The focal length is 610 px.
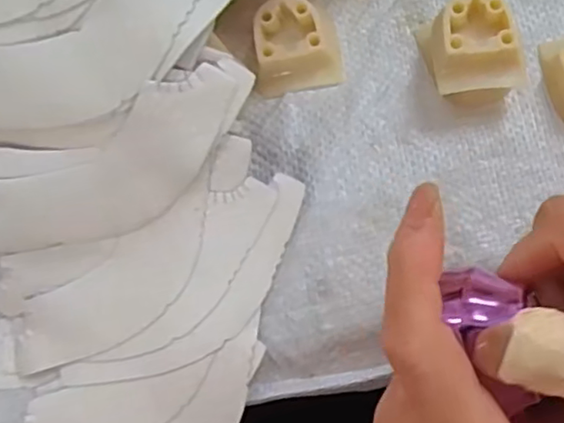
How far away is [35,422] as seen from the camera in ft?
0.914

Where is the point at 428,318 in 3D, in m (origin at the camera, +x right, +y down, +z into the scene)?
(0.039, 0.028, 0.157)

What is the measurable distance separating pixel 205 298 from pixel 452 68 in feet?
0.451

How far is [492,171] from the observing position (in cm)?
25.5

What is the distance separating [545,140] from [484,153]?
0.028 m

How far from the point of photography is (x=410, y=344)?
0.512ft

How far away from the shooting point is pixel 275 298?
0.266 m

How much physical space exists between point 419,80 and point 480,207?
0.216 feet

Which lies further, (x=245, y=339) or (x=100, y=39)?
(x=245, y=339)

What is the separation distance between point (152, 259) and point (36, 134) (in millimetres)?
62

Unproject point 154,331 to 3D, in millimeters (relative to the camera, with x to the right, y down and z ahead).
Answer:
(-46, 46, 265)

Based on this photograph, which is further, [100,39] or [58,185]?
[58,185]

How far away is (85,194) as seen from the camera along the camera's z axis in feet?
0.838

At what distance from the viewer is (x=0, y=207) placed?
0.260 meters

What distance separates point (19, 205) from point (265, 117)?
100 millimetres

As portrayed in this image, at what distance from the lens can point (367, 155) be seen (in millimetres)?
270

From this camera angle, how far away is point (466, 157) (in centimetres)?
25.8

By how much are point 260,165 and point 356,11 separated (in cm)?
8.7

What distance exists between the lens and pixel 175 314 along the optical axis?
0.263 m

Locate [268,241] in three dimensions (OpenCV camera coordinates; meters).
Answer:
(-0.003, 0.012, 0.261)
